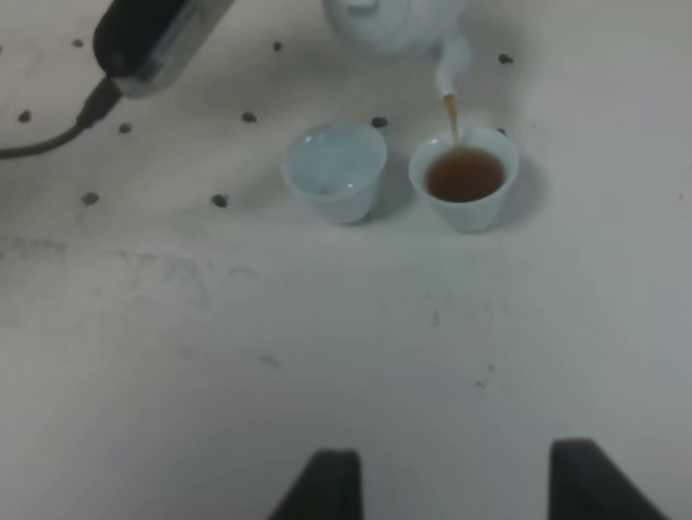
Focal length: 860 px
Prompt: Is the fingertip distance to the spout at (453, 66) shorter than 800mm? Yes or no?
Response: Yes.

